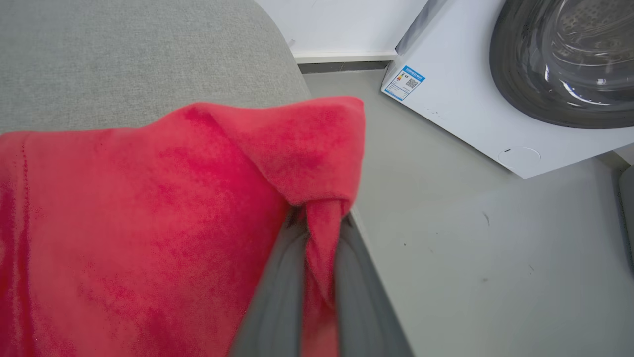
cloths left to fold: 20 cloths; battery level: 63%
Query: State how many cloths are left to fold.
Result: There are 20 cloths left to fold.
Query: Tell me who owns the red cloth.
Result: Can't tell from the photo.
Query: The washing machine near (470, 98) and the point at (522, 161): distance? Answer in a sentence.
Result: The direct distance between the washing machine near (470, 98) and the point at (522, 161) works out to 352 mm.
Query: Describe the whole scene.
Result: A gripper holds a bunched part of a soft red cloth, which lies partly over a grey textured surface. A white front-loading machine with a dark round door stands at the upper right, on a smooth grey floor.
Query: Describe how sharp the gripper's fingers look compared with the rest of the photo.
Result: The gripper's fingers look blurry, while most of the rest of the photo is fairly sharp.
